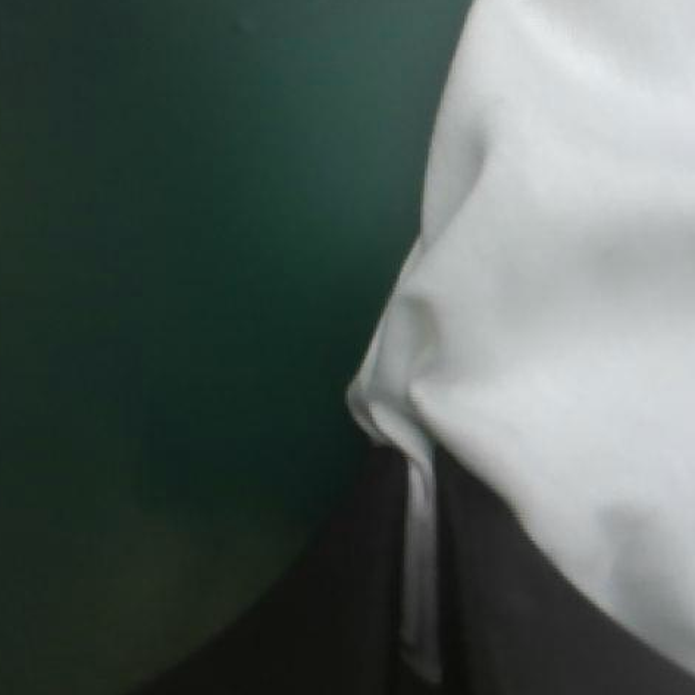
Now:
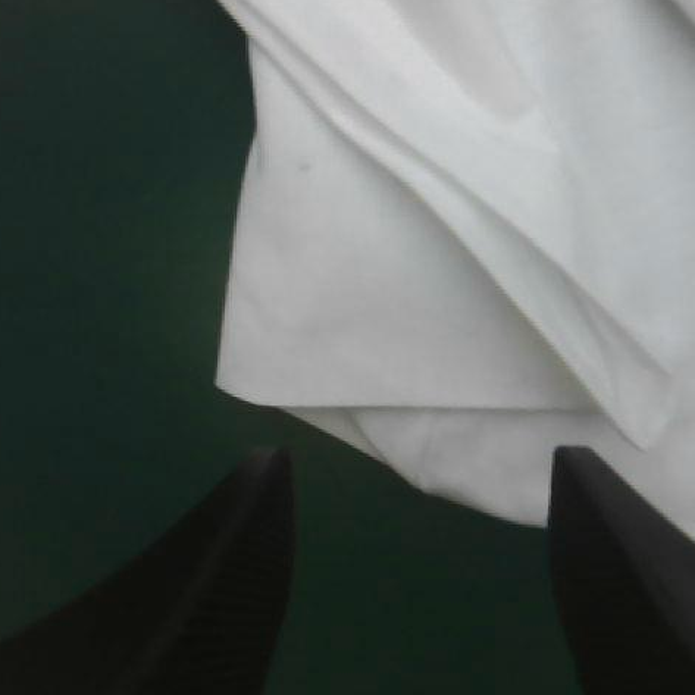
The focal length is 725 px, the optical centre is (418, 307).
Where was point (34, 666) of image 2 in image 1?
on the gripper
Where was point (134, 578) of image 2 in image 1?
on the gripper
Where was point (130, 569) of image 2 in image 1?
on the gripper
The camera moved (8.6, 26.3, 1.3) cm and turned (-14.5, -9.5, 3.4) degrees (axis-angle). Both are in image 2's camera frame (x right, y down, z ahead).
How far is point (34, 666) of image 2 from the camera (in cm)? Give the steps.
Match in image 1: it moves with the camera, so can't triangulate
Depth ≈ 6.2 cm
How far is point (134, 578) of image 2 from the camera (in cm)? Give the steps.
Match in image 1: it moves with the camera, so can't triangulate
Depth ≈ 7.9 cm
